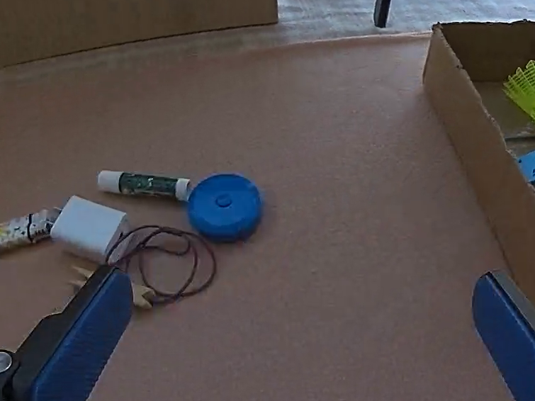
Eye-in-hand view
[request] If crop_x is updated from the round blue tape measure's center x to the neon-yellow plastic shuttlecock's center x, does the crop move toward the left or right?
[reply] Right.
[request] To check whether a tray fits between them, you run a ruler from the round blue tape measure toward the neon-yellow plastic shuttlecock. Which way in the picture does it point, left or right?
[reply] Right.
[request] If you kept only the pixel columns with index above width / 2, would the part of the cardboard box seen at column 487, row 117 still be visible?
[reply] Yes.
[request] Is the right half of the image free of the part of the cardboard box seen at column 487, row 117?
[reply] No.
